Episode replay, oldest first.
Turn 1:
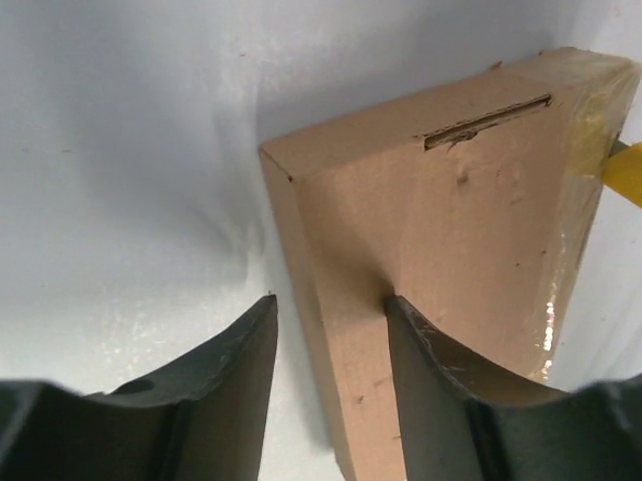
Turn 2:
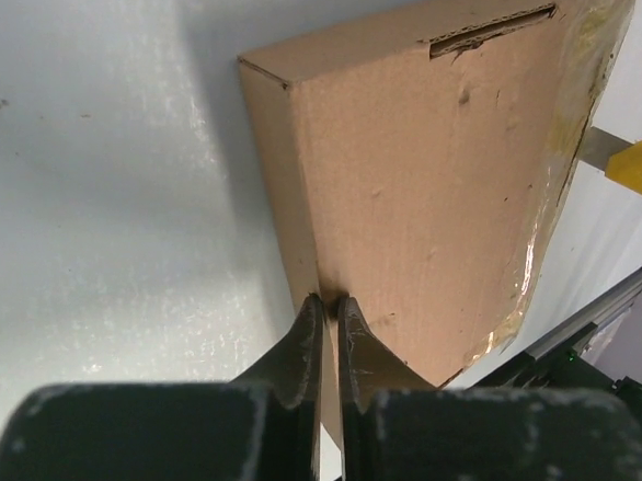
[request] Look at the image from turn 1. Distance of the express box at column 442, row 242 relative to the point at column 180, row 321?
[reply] About 9.6 centimeters.
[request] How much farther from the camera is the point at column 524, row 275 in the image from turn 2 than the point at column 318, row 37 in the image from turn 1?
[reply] 10.7 centimeters.
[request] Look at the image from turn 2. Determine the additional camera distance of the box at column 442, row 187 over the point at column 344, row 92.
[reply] About 4.1 centimeters.
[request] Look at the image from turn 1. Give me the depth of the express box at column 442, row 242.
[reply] About 14.6 centimeters.
